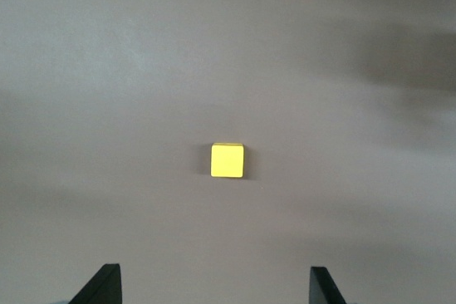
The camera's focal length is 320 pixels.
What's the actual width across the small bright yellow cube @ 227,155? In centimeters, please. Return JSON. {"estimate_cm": 4.9}
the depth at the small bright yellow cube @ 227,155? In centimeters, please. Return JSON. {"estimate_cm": 49.6}
